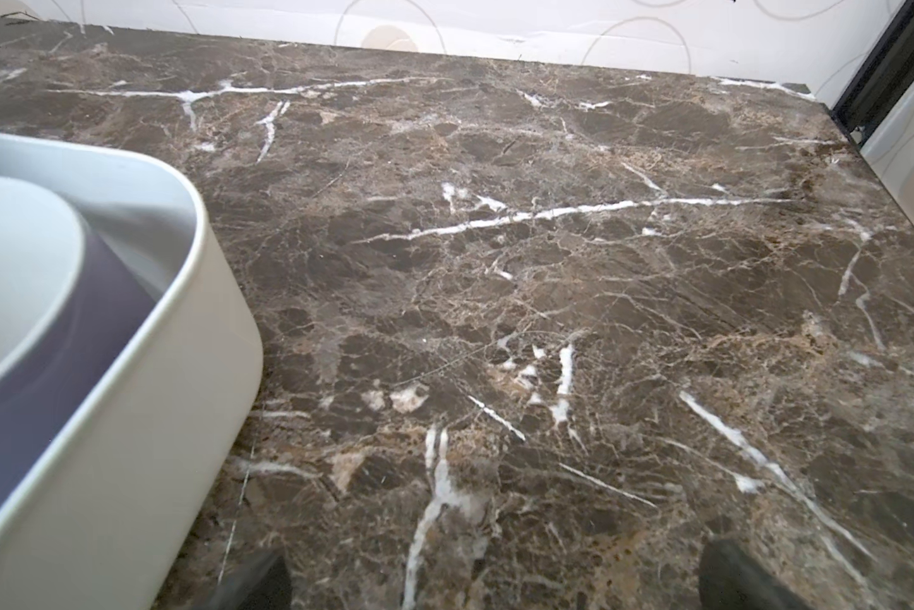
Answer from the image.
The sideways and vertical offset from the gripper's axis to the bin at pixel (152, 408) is 0.090 meters to the left and 0.018 meters up.
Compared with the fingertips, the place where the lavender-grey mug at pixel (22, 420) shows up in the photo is higher.
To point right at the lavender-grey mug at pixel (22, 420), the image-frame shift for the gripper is up.
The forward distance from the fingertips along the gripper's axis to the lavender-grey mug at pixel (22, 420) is 0.012 meters.
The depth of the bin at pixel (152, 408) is 0.113 meters.
